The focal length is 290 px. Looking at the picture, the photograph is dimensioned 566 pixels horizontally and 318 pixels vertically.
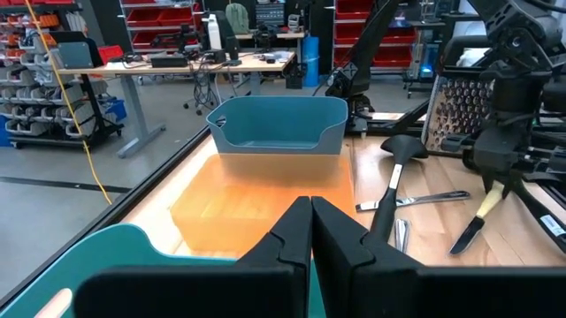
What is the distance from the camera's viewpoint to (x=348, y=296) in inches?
2.41

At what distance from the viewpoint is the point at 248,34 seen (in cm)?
345.4

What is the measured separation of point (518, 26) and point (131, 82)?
2940mm

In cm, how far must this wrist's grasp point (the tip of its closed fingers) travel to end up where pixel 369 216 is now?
39.0

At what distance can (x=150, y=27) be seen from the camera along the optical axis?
3.616 meters

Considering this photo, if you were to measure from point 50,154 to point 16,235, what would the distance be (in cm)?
127.6

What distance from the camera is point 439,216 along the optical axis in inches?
18.14

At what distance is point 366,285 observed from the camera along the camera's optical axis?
51 mm

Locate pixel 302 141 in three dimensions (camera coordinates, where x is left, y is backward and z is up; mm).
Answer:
(-43, -703, 49)

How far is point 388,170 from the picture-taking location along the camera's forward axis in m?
0.593

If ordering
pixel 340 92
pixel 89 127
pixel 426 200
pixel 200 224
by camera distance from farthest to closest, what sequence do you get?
1. pixel 89 127
2. pixel 340 92
3. pixel 426 200
4. pixel 200 224

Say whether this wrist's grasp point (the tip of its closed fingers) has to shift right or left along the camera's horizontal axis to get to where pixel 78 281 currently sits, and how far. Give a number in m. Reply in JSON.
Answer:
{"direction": "left", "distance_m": 0.203}

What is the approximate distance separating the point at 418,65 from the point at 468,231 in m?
3.711

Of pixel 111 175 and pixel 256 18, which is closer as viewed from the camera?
pixel 111 175

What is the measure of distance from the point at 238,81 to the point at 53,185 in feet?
7.189

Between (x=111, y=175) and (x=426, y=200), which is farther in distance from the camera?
(x=111, y=175)

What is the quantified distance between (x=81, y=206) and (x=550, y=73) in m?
2.414

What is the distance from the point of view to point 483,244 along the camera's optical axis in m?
0.406

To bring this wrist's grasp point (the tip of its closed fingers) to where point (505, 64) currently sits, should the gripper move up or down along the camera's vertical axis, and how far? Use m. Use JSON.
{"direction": "up", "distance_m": 0.159}

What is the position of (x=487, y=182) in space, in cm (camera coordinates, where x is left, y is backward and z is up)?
(-33.4, -46.8, -3.4)

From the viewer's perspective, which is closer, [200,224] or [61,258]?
[61,258]

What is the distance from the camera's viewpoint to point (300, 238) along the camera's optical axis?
0.071 metres

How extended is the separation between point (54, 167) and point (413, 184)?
298.1cm

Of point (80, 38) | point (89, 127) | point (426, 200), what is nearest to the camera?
point (426, 200)

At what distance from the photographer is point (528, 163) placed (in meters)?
0.422

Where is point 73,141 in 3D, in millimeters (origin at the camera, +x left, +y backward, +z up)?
(1992, -2668, 187)

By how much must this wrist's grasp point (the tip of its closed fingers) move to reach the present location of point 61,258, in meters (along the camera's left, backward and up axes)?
(0.211, -0.144, -0.068)
